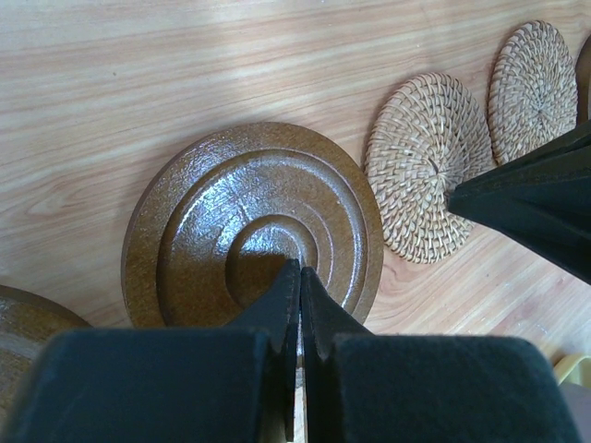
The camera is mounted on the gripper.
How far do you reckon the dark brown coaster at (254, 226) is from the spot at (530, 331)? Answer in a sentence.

The distance separating the dark brown coaster at (254, 226) and the spot at (530, 331) is roughly 10.2 inches.

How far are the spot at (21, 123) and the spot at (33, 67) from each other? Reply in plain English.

Straight-line distance, the spot at (21, 123) to the spot at (33, 67): 0.6 inches.

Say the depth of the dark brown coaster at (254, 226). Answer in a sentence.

The depth of the dark brown coaster at (254, 226) is 5.4 inches.

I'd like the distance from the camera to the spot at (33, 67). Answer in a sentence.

The spot at (33, 67) lies at roughly 4.0 inches from the camera.

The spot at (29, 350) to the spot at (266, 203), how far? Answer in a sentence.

Going straight from the spot at (29, 350) to the spot at (266, 203) covers 3.4 inches.

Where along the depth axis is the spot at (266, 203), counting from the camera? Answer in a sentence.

In this image, the depth of the spot at (266, 203) is roughly 5.4 inches.

